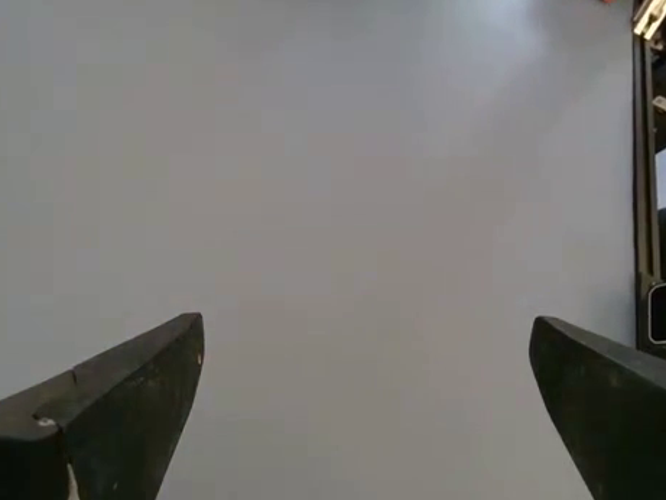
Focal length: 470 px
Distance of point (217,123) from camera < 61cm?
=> Yep
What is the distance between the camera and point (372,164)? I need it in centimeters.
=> Around 31.4cm
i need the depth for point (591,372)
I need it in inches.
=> Around 3.3in
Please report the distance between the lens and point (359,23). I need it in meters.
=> Around 0.361m
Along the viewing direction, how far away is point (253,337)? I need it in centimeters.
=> Around 24.6cm
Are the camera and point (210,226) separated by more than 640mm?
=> Nope
